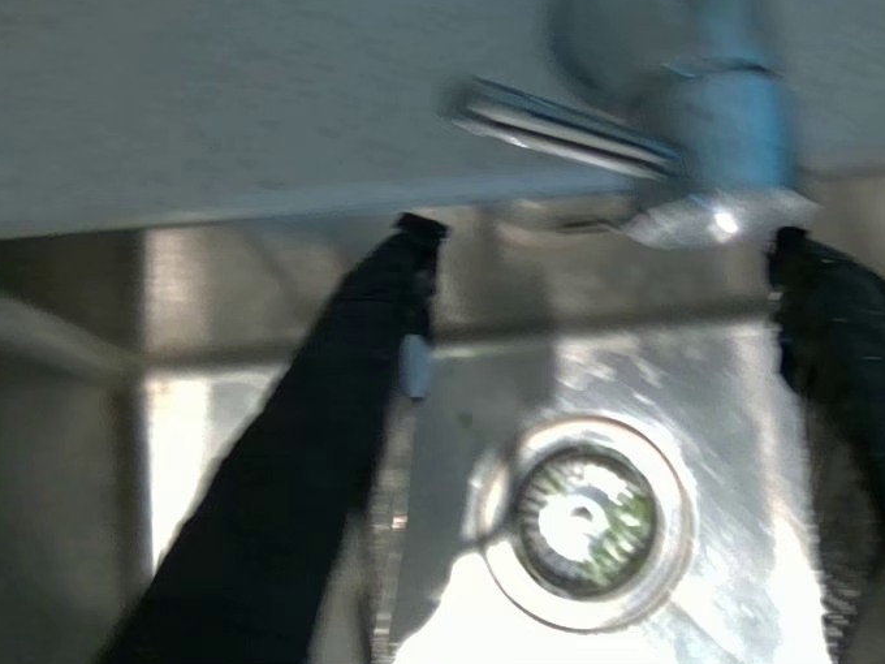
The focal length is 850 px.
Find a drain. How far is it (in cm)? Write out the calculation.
Location: (586, 517)
Edges: (563, 420), (609, 627)
Apparent size = sqrt((609 - 563)^2 + (627 - 420)^2) = 212 px
Physical size ≈ 11.3 cm
Distance = focal length * physical size / apparent size = 850 * 11.3 / 212 = 45.3 cm
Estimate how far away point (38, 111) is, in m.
0.259
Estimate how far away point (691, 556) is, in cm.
46.1
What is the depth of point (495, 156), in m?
0.270
